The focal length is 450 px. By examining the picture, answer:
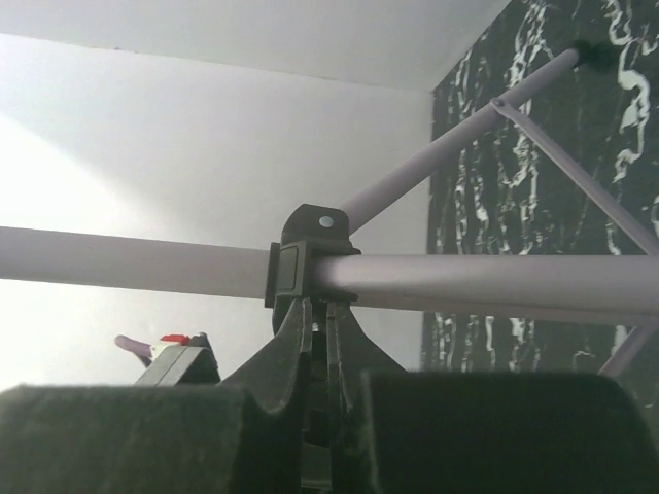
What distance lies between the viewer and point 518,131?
1.483ft

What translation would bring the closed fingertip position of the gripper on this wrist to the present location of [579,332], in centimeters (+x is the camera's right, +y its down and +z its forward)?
(19.3, 4.5, 19.0)

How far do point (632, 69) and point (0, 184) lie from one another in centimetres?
79.4

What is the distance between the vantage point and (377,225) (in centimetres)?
73.0

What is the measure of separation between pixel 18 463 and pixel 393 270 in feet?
0.376

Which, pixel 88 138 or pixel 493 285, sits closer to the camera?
pixel 493 285

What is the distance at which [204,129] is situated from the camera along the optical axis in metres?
0.710

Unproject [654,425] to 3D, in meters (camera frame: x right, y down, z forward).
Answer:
(0.198, 0.109, 0.267)

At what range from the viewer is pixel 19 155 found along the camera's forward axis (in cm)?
67.4

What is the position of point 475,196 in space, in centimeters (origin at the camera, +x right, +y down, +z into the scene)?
(17.6, -6.1, 53.8)

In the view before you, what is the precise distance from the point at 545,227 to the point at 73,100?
69.1 centimetres

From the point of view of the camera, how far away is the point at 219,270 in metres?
0.162

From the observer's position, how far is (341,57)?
2.217ft

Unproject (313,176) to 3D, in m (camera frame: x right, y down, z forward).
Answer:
(-0.026, -0.114, 0.726)

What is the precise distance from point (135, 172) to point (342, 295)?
0.643 metres

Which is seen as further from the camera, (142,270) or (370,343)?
(142,270)

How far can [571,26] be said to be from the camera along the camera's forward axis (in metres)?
0.381

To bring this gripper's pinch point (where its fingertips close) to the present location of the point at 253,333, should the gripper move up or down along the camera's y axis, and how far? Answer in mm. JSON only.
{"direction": "down", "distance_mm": 115}

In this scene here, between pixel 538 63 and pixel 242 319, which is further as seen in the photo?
pixel 242 319

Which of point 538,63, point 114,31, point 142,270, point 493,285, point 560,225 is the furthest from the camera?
point 114,31

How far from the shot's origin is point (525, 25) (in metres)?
0.454

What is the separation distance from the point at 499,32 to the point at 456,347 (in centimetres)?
37.4

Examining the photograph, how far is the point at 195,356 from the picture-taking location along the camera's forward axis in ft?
0.703

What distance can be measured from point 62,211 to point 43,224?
0.110ft

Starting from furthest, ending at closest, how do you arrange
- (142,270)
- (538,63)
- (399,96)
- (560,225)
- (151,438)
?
1. (399,96)
2. (538,63)
3. (560,225)
4. (142,270)
5. (151,438)

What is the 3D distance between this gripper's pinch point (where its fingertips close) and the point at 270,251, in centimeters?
3.2

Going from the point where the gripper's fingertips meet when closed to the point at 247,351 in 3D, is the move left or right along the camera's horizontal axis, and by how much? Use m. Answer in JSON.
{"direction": "left", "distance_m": 0.125}
